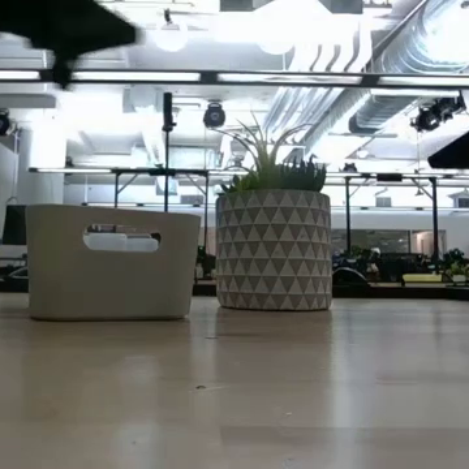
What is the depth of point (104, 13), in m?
0.384
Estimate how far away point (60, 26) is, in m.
0.373
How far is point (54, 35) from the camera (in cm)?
40.7
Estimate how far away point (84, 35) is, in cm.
38.6
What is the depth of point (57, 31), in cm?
37.9
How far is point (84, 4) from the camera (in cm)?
38.4
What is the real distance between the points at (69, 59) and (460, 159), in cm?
41.1
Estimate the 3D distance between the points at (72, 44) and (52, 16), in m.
0.042
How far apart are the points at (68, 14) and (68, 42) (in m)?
0.034
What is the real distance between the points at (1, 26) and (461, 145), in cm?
47.3
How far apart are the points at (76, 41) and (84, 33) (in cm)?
2.3
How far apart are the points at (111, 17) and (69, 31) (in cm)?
4.0
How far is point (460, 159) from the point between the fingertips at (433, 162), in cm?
2.9
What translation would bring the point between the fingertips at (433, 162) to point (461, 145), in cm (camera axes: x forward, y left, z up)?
-2.5, -1.6, 1.4
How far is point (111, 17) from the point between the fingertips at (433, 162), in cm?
36.9
